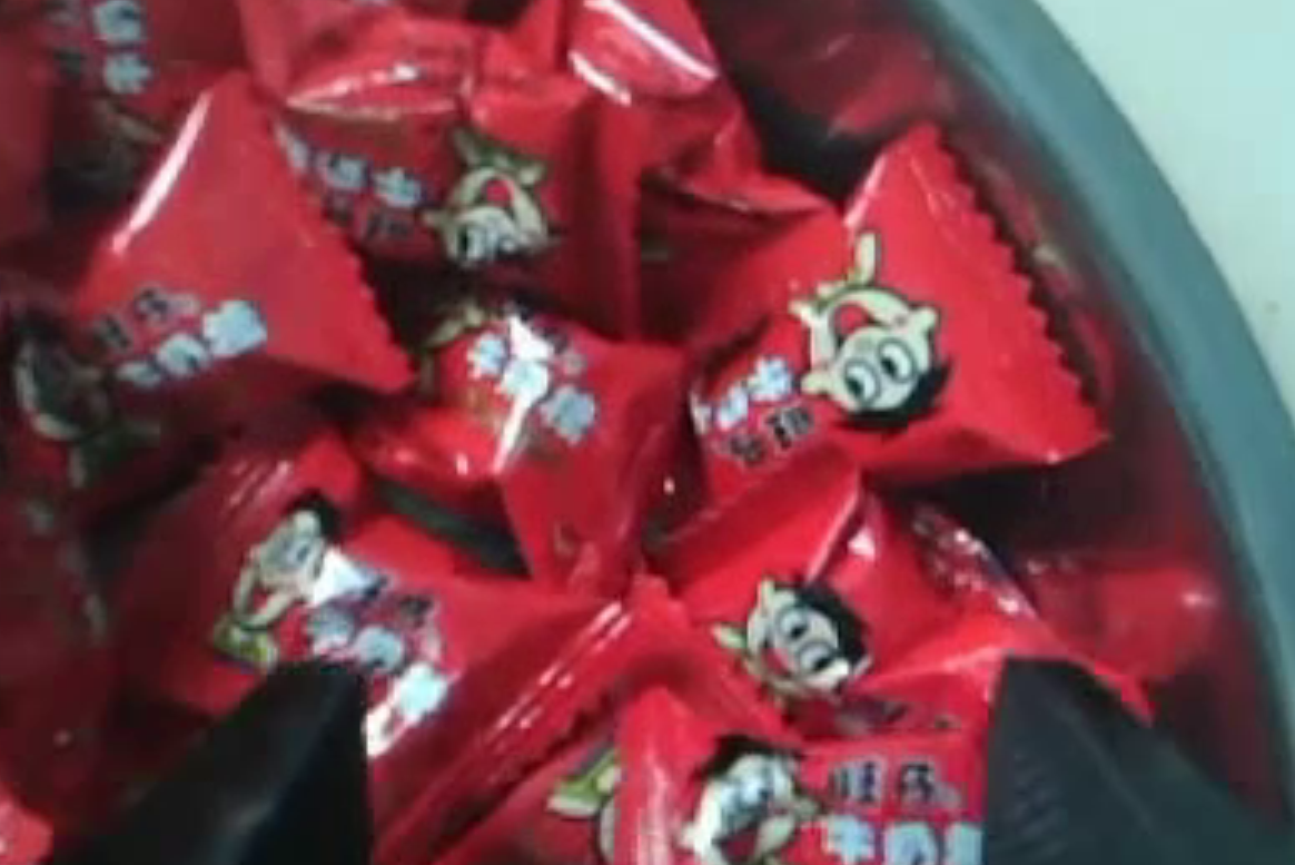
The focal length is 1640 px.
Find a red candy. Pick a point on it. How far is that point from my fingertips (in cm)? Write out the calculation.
Where the fingertips would meet: pixel (682, 777), depth ≈ 12.0 cm
Red candy: pixel (535, 425), depth ≈ 14.2 cm
Ahead = object depth - fingertip depth = 14.2 - 12.0 = 2.2 cm
Right of the fingertips ≈ -1.3 cm
Down from the fingertips ≈ -2.4 cm
Distance = √(ahead² + right² + down²) = √(2.2² + (-1.3)² + (-2.4)²) = 3.5 cm
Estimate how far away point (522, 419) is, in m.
0.142
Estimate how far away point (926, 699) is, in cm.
13.5
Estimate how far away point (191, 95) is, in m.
0.143
